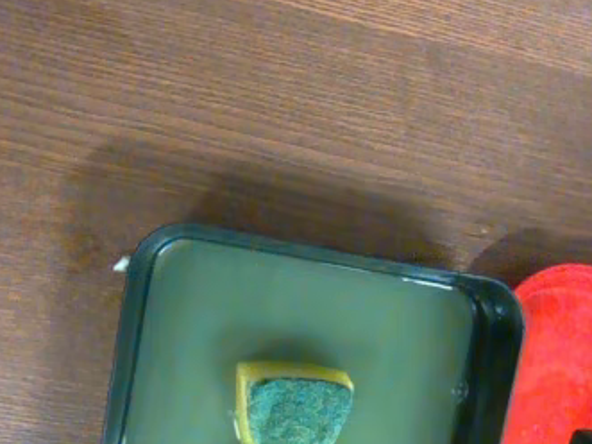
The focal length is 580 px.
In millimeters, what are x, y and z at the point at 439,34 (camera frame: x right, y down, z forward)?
(76, -99, 318)

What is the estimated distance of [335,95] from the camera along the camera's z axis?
308 millimetres

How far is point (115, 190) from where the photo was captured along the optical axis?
0.29 metres

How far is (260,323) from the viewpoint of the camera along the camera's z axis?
294 mm

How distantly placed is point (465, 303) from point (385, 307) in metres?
0.04

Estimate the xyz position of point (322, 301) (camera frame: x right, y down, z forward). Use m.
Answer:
(0.014, 0.041, 0.299)

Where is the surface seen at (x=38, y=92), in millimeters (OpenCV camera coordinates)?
(-126, -63, 285)

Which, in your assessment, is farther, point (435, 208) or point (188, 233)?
point (435, 208)

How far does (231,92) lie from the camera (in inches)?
11.79

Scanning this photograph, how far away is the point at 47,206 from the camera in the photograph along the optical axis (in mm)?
284

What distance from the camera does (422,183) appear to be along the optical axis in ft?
1.03

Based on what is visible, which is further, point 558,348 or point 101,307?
point 558,348

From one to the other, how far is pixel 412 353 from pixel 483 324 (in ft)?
0.13

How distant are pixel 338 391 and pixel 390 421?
4.6 centimetres

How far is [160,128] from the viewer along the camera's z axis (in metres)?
0.29

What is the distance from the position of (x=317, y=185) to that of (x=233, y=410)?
0.407 ft

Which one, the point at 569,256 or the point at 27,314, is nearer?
the point at 27,314

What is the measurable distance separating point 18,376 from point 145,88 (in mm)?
157

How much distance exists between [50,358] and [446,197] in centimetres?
22.1

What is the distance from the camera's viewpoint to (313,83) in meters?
0.31

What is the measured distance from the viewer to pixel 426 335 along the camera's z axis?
0.31 m
